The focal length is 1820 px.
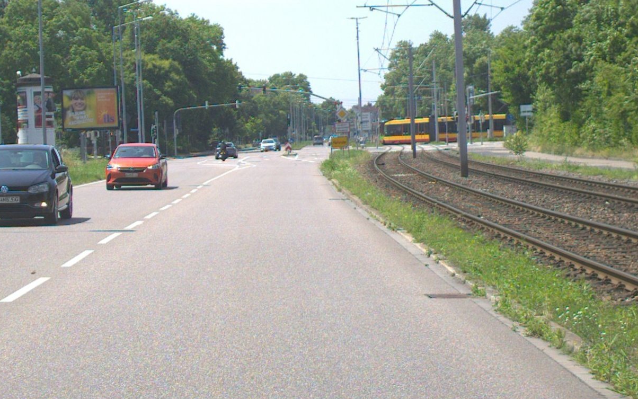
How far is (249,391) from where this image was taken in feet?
35.9

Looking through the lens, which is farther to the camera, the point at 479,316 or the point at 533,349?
the point at 479,316

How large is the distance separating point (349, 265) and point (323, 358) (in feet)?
31.2

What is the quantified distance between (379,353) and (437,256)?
35.3ft

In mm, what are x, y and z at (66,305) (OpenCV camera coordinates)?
(-2348, 982, 16834)

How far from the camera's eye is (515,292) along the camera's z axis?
17.4 metres

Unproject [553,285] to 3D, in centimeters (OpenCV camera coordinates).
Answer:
(227, 83, 1778)

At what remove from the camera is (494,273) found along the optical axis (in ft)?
63.0

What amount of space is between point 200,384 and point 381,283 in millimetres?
8311

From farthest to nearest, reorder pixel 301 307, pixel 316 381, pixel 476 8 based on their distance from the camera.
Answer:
pixel 476 8 → pixel 301 307 → pixel 316 381

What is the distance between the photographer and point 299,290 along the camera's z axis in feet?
60.3

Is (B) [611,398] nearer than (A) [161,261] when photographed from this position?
Yes

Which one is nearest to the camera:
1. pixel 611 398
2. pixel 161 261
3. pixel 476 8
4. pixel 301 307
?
pixel 611 398

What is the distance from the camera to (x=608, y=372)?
37.4 feet

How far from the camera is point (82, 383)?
11285 mm

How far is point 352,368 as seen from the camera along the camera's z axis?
40.0ft

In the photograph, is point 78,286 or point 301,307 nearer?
point 301,307

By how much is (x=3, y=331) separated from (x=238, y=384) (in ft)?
12.5

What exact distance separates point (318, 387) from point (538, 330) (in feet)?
12.5

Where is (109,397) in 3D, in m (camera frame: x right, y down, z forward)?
(-1.24, 1.17, 10.80)

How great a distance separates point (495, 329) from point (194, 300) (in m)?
3.72

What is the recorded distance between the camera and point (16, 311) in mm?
16046

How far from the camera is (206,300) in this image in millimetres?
17338
